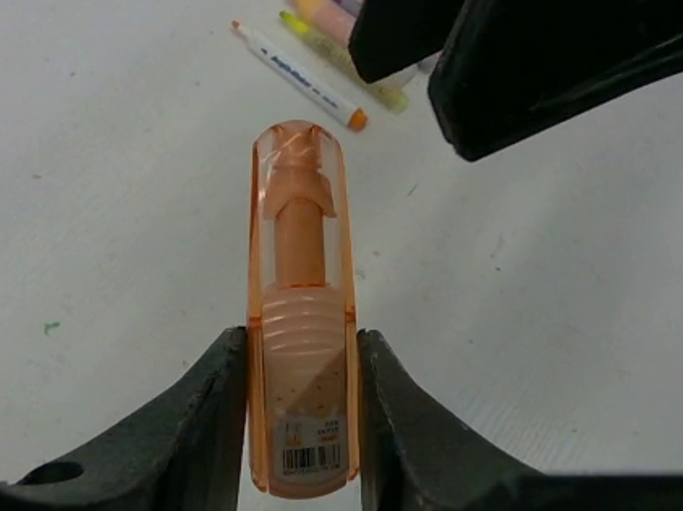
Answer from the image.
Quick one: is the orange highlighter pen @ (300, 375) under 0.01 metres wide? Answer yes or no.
No.
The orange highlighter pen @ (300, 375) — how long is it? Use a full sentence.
The real-world length of the orange highlighter pen @ (300, 375) comes to approximately 0.084 metres.
